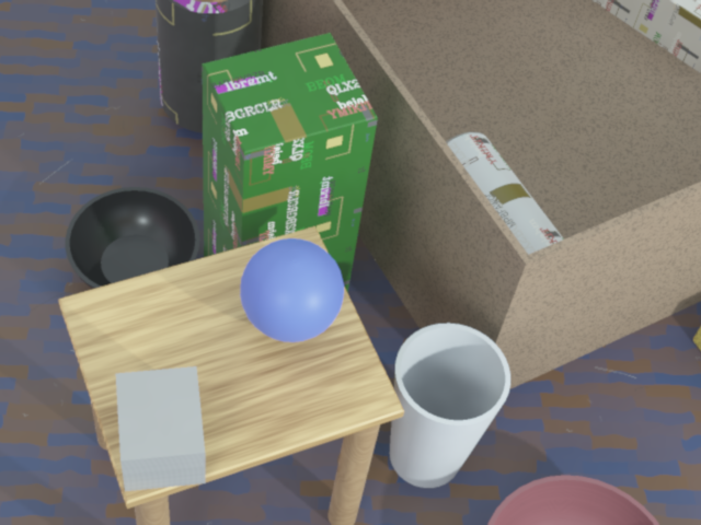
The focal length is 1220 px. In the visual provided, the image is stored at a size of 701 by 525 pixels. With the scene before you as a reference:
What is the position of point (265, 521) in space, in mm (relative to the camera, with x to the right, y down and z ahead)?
(-52, 160, 750)

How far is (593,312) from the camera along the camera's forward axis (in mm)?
782

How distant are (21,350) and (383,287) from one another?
0.825 feet

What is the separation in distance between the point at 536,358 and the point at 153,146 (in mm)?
327

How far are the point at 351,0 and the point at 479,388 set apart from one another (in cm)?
40.7

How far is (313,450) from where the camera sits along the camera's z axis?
0.781m

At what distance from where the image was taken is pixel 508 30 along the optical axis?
1007 mm

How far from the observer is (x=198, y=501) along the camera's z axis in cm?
75.3

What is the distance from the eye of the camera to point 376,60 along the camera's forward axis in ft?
2.447

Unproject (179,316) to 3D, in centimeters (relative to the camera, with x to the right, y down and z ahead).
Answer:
(-9.1, 2.9, 64.6)

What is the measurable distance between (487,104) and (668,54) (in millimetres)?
168

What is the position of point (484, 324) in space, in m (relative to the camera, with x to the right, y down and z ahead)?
(0.082, 0.038, 0.744)

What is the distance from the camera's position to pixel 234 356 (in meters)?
0.635

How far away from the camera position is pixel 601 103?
970 millimetres

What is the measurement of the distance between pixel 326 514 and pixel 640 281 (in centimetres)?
24.7

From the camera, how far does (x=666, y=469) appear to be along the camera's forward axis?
2.615ft

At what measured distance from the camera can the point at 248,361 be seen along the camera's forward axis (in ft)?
2.081

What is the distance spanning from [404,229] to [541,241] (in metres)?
0.095
